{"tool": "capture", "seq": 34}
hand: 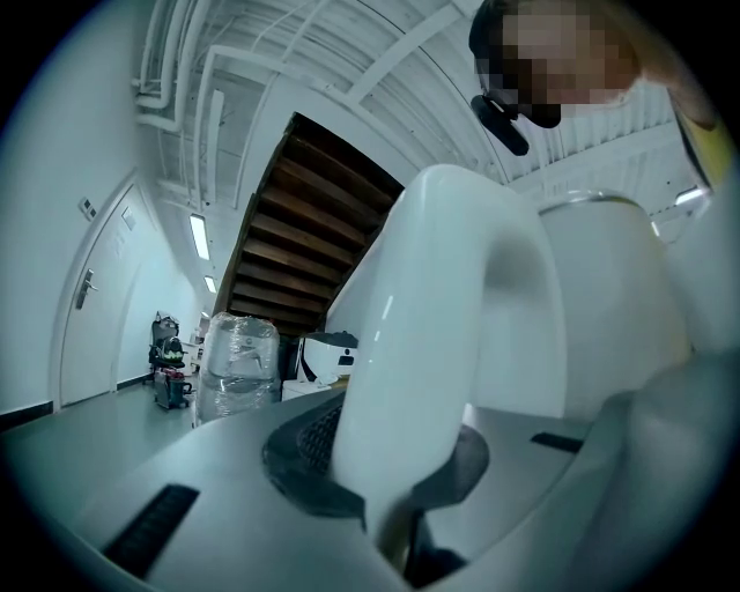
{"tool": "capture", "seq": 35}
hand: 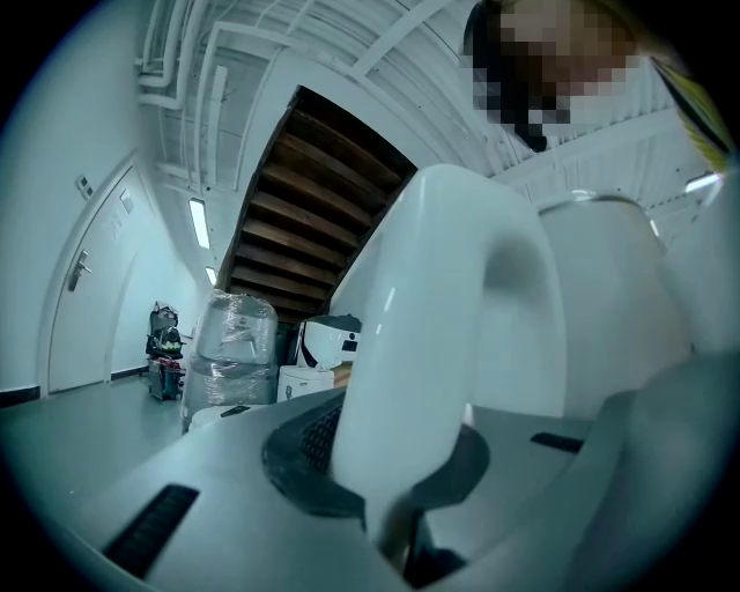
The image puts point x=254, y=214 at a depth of 4.6 ft.
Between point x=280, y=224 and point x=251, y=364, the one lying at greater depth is point x=280, y=224.
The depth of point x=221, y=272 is 5.5 ft.
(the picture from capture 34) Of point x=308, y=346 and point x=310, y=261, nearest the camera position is point x=308, y=346.
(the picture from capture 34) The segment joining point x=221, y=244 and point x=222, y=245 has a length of 0.1 ft.
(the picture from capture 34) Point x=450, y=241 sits 0.2 ft from the camera.
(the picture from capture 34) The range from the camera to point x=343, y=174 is 4.5 ft.
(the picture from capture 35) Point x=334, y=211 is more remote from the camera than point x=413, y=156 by 1.3 ft.
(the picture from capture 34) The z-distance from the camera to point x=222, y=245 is 8.1 ft.
